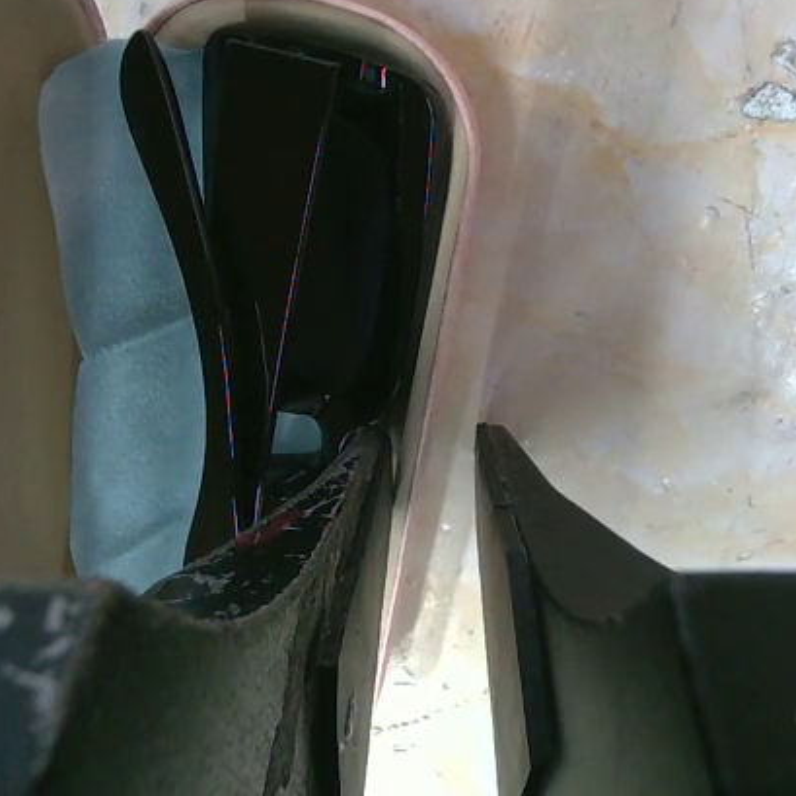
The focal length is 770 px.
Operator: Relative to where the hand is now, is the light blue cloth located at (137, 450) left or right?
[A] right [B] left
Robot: [B]
